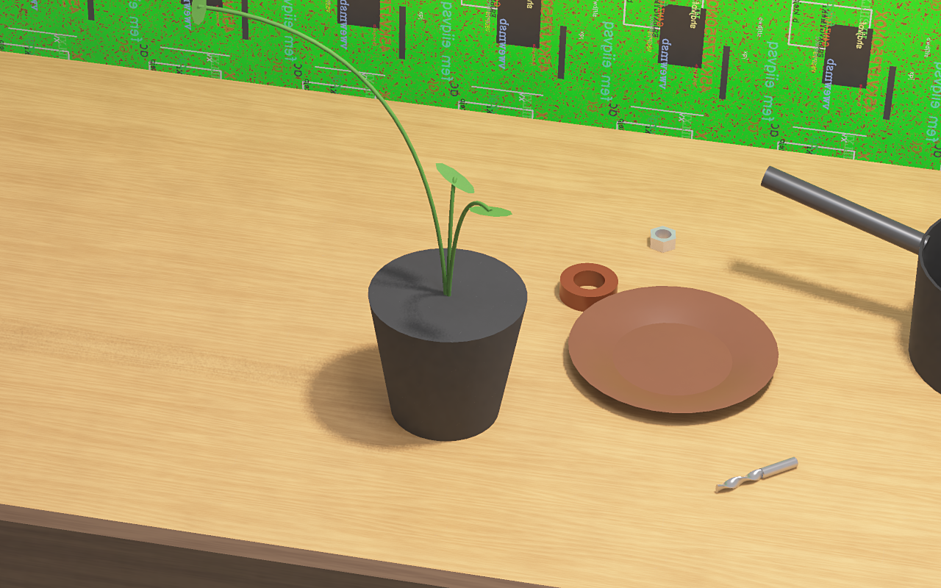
Judge whether the plate at pixel (673, 349) lies more than 5 ft away from the camera.
A) Yes B) No
A
Judge whether the nut at pixel (662, 239) lies more than 7.1 ft away from the camera.
A) No B) Yes
B
Judge whether the spot at pixel (673, 579) lies more than 6 ft away from the camera.
A) No B) Yes
B
Judge whether the spot at pixel (439, 281) lies more than 20 ft away from the camera.
A) Yes B) No
B
